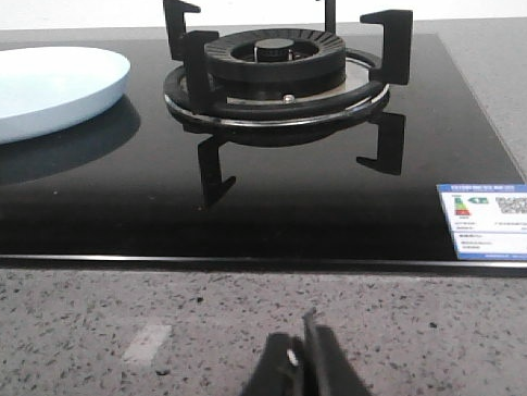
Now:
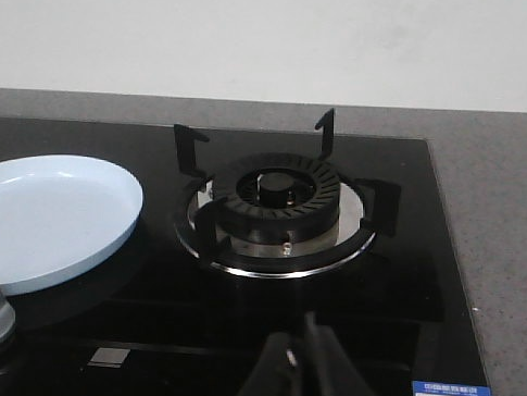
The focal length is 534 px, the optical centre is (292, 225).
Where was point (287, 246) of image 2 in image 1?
[288, 98]
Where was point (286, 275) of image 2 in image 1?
[289, 122]
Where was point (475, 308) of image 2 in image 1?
[504, 140]
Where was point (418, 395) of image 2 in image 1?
[445, 194]
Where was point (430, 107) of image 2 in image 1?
[439, 19]
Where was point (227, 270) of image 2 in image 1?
[223, 122]
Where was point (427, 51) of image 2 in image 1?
out of view
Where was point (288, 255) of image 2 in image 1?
[290, 103]
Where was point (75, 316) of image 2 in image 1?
[53, 159]
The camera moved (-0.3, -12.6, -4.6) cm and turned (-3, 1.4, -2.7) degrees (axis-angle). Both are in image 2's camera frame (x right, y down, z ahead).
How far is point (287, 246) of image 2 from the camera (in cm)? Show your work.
Same point in image 1: (288, 98)
Lens distortion: small
Without the rotation = (288, 98) rotated by (3, -1.4, 2.7) degrees = (282, 68)
Shift in y = 68 - 246 = -178 px
Pixels from centre = 68 - 225 = -157 px
Depth = (focal length × move down - pixels from centre × move ahead) / shift = (534 × (-12.6) - (-157) × (-4.6)) / (-178) = (-6728.4 - 722.2) / (-178) = -7450.6 / (-178) = 41.9 cm
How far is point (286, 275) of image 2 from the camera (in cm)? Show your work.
Same point in image 1: (289, 122)
Lens distortion: small
Without the rotation = (289, 122) rotated by (3, -1.4, 2.7) degrees = (281, 92)
Shift in y = 92 - 275 = -183 px
Pixels from centre = 92 - 225 = -133 px
Depth = (focal length × move down - pixels from centre × move ahead) / shift = (534 × (-12.6) - (-133) × (-4.6)) / (-183) = (-6728.4 - 611.8) / (-183) = -7340.2 / (-183) = 40.1 cm
